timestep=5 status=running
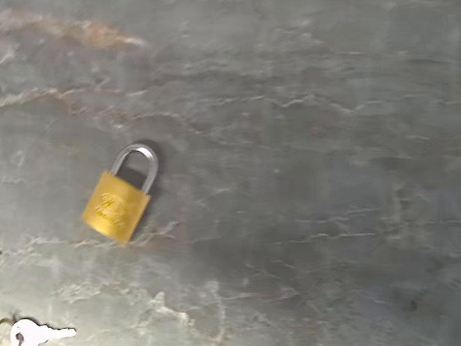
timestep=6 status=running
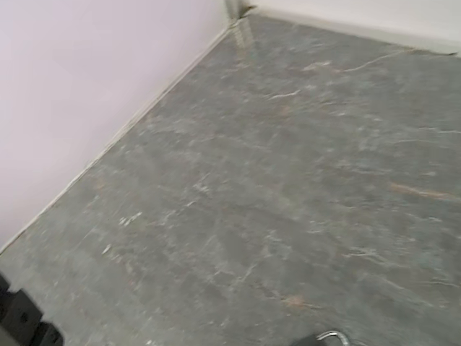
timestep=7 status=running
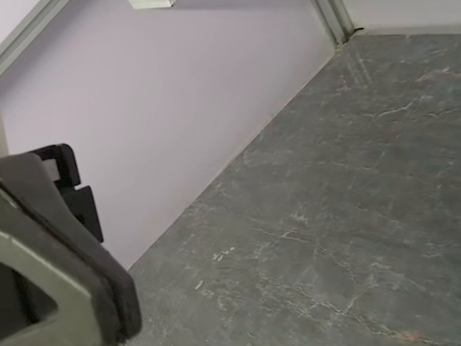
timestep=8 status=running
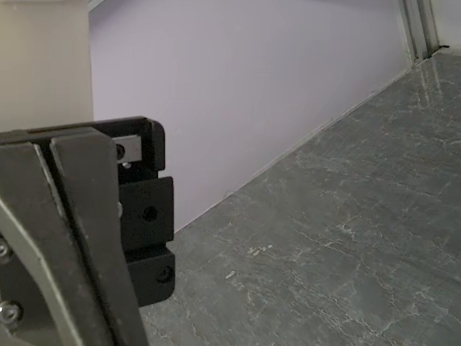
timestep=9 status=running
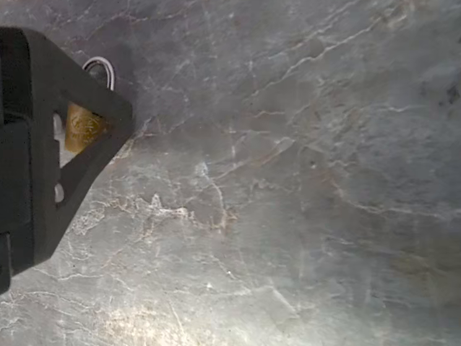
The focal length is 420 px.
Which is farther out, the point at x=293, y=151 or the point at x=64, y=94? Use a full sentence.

Out of the point at x=293, y=151 and the point at x=64, y=94, the one further from the camera is the point at x=293, y=151.

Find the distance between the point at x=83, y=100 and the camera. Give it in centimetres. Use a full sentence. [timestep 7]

The range from the camera to the point at x=83, y=100 is 67 cm.

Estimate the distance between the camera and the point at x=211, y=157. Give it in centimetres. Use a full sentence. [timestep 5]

Relative to the camera, the point at x=211, y=157 sits at a depth of 20 cm.

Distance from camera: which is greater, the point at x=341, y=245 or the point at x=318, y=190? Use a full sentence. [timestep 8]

Of the two, the point at x=341, y=245 and the point at x=318, y=190, the farther is the point at x=318, y=190.

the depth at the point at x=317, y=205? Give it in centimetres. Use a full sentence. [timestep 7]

Seen from the camera, the point at x=317, y=205 lies at a depth of 60 cm.

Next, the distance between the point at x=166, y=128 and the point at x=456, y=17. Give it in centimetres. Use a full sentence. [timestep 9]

As the crow flies, the point at x=166, y=128 to the point at x=456, y=17 is 10 cm.

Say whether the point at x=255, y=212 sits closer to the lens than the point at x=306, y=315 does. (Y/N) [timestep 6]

N

